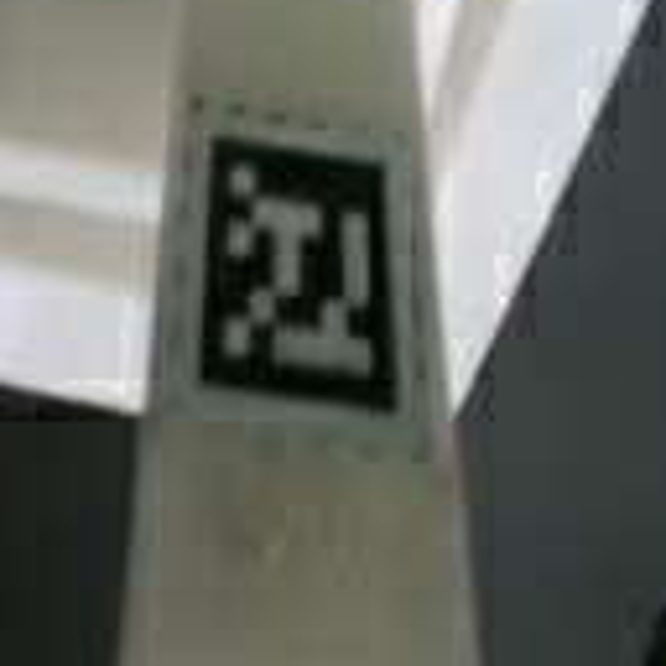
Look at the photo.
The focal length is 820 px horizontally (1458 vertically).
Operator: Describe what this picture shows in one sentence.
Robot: A blurry close-up shows a black-and-white square marker stuck on a pale, upright post-like piece, with bright and dark areas behind it.
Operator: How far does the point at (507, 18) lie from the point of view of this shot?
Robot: 12.6 cm
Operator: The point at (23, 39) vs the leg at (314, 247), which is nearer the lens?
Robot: The leg at (314, 247)
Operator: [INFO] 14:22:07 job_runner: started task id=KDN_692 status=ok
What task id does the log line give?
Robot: The task id in the log line is KDN_692.
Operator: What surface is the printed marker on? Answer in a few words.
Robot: A pale, upright post-like piece
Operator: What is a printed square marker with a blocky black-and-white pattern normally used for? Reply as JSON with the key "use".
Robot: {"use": "letting a camera identify something and work out its position"}
